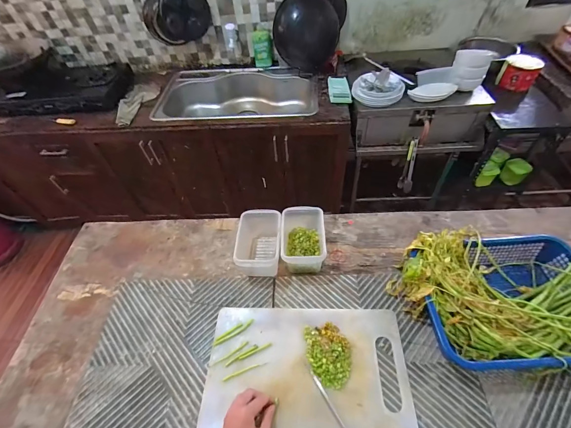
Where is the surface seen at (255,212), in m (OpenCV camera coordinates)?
(-0.078, -0.003, 0.755)

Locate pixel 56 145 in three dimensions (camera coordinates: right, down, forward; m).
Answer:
(-1.174, -0.352, 1.473)

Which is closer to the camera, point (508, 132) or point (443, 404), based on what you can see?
point (443, 404)

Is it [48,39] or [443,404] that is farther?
[48,39]

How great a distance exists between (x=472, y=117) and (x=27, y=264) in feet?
8.551

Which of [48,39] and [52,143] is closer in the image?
[52,143]

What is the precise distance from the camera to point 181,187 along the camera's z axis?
1.679 m

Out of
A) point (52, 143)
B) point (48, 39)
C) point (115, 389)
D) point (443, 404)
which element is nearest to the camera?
point (443, 404)

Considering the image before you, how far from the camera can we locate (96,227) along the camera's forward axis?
87.4cm

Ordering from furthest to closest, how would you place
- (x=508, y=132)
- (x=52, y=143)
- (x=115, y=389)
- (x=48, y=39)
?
(x=48, y=39) > (x=52, y=143) > (x=508, y=132) > (x=115, y=389)

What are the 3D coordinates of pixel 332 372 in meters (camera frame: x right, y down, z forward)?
(0.092, 0.312, 0.568)

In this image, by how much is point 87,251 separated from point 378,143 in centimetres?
124.6

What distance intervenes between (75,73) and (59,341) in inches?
65.66

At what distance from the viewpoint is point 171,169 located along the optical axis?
5.159 ft

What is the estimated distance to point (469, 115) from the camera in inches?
49.61

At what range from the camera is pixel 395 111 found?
4.259 ft

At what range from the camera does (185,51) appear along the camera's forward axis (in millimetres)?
1594

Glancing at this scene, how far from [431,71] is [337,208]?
80.1cm

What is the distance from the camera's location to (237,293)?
2.335 feet

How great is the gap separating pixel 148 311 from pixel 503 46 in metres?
1.856

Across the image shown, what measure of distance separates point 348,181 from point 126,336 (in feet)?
4.185

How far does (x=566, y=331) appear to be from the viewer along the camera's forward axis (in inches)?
20.52

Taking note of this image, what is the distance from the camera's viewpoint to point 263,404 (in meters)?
0.520
